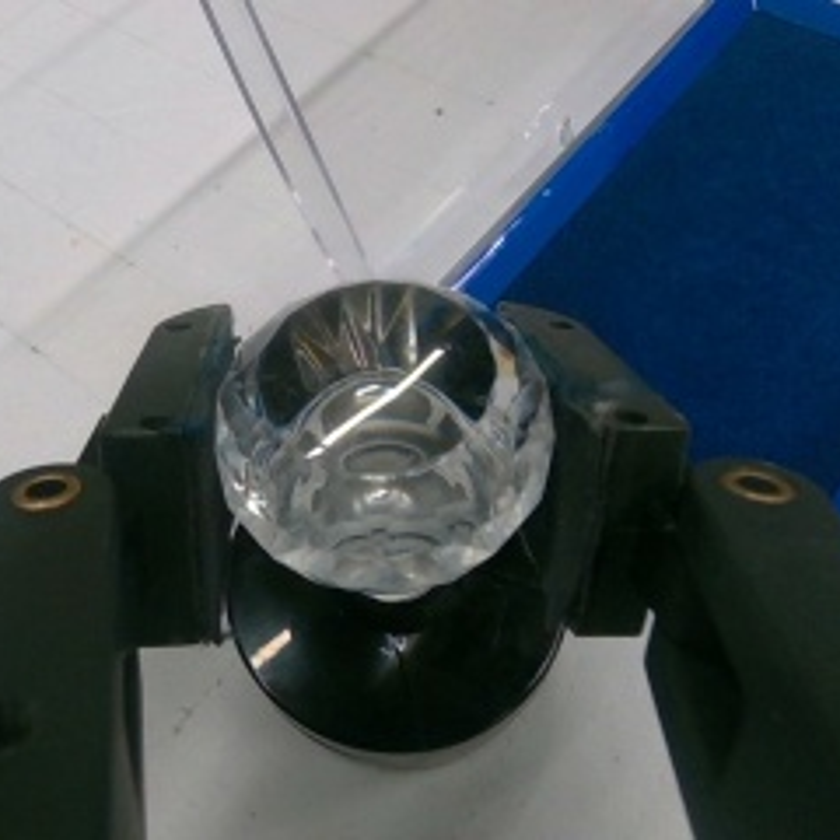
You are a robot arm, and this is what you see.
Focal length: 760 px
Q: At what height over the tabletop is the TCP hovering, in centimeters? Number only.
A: 4.2
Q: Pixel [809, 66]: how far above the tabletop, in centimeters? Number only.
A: 1.5
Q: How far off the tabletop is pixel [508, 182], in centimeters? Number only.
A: 0.0
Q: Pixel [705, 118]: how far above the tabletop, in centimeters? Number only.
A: 1.5
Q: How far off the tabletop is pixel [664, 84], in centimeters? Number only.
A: 1.7
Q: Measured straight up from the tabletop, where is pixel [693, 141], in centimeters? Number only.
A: 1.5
